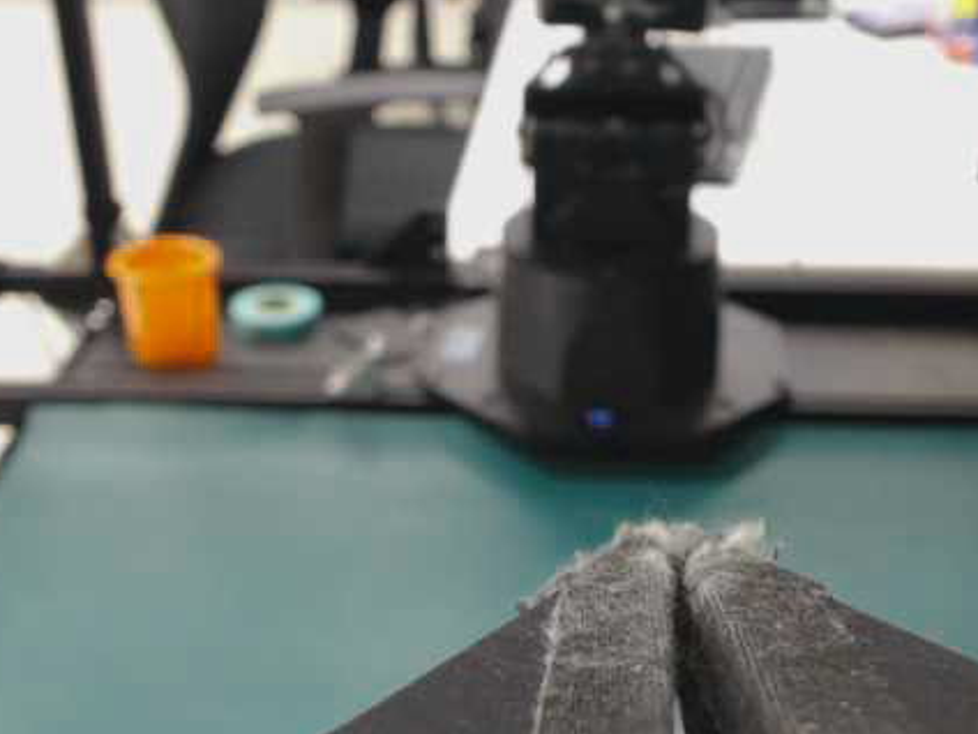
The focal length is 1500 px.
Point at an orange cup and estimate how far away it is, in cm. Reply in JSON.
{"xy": [167, 296], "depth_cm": 82.8}
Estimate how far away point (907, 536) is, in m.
0.726
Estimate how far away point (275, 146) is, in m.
1.883
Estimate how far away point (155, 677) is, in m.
0.610
